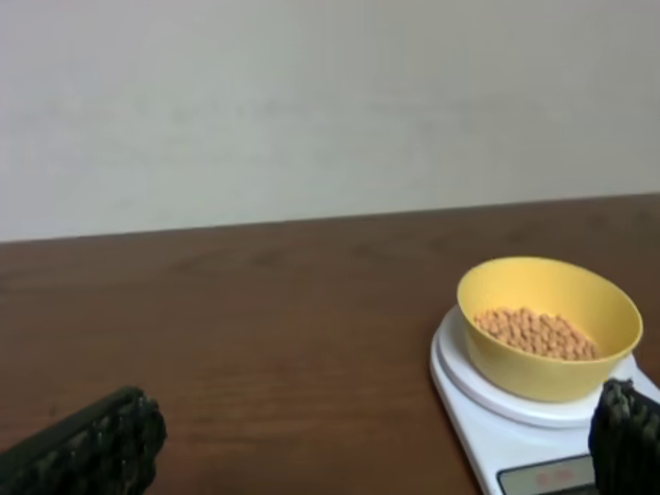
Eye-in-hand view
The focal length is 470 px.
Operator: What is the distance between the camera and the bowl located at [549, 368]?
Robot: About 0.254 metres from the camera.
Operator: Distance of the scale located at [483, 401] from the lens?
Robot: It's roughly 0.294 metres from the lens.
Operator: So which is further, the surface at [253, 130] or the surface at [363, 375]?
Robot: I think the surface at [253, 130].
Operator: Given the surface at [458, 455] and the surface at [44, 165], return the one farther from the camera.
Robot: The surface at [44, 165].
